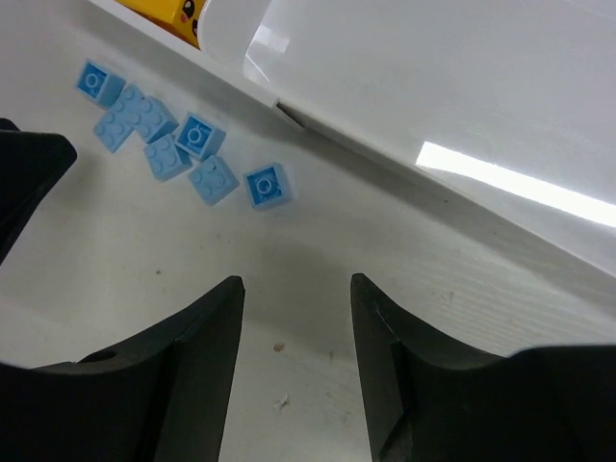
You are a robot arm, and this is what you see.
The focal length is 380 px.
[request] Is one of the blue bricks narrow enough for the jaws at an opening of 3 cm? Answer in JSON.
[reply] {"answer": true}
[request] Given that the tray at [385, 106] won't move, must the blue bricks go left or right to reach it? Answer in JSON.
[reply] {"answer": "right"}
